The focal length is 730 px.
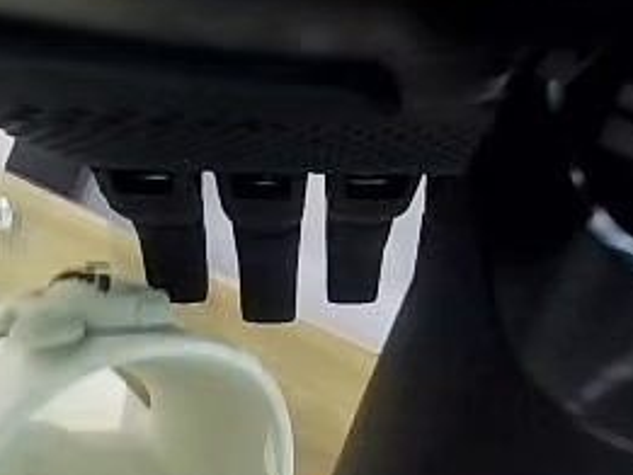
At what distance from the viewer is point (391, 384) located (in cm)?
6.9

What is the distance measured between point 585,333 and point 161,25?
39 mm

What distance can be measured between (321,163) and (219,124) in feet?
0.04

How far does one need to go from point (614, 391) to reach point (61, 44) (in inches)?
1.95

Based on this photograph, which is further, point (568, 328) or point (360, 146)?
point (360, 146)

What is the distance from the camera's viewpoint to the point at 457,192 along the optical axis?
0.204ft

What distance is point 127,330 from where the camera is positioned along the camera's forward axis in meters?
0.17

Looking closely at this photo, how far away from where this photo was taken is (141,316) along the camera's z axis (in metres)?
0.18

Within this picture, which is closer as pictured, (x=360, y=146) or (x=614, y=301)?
(x=614, y=301)

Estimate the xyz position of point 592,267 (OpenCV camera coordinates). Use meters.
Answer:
(0.020, 0.002, 0.052)

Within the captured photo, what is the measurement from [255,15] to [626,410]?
0.130 ft

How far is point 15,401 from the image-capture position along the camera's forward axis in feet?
0.53

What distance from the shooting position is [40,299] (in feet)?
0.55

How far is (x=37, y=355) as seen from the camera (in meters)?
0.16

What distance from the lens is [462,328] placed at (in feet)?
0.20

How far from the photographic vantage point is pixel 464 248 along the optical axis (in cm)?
6.1

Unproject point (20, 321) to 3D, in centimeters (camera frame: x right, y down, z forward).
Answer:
(-6.4, 1.8, 16.0)

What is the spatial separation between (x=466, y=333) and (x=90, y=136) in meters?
0.04

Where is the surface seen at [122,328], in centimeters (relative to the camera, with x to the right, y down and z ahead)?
(-4.6, 2.2, 17.5)
